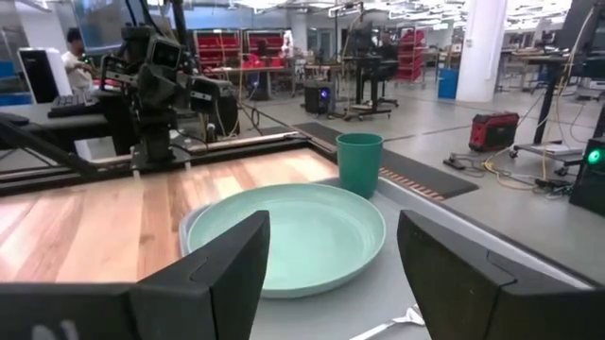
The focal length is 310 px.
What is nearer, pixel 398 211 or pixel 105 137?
pixel 398 211

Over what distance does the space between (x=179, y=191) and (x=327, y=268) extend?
1.247 feet

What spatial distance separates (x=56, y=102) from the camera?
4.029 ft

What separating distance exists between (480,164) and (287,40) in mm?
3711

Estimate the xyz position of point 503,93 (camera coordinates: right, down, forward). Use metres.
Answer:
(3.806, -1.510, 5.879)

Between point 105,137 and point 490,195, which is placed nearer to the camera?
point 105,137

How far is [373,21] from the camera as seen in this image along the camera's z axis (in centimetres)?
500.8

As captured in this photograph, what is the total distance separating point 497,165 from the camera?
3112mm

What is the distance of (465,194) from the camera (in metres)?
2.550

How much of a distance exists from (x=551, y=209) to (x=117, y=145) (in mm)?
2781

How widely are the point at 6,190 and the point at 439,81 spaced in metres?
6.309

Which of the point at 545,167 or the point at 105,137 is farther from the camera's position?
the point at 545,167

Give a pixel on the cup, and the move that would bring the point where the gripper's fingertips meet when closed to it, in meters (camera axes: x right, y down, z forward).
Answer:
(359,162), offset (0.076, -0.033, 0.392)

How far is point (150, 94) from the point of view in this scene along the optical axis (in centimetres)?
49.9

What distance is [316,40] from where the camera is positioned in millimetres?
5528

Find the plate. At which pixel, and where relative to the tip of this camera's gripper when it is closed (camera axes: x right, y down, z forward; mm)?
[302, 231], offset (-16, 68, 335)

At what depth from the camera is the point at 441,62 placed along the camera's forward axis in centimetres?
573.7

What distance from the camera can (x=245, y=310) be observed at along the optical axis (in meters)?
0.082

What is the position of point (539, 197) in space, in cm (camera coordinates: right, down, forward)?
(186.1, 20.8, 242.8)
